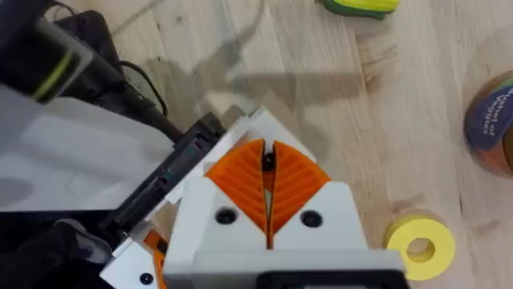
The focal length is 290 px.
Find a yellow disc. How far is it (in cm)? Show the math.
Position in the image: (426, 263)
Edges: (402, 218), (441, 272)
Size in the image = √((441 - 402)² + (272 - 218)²) = 67 px
True size ≈ 9.1 cm
Depth = focal length × true size / size in the image = 290 × 9.1 / 67 = 39.4 cm
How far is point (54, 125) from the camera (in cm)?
11.5
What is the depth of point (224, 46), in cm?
35.6
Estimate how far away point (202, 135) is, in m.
0.183
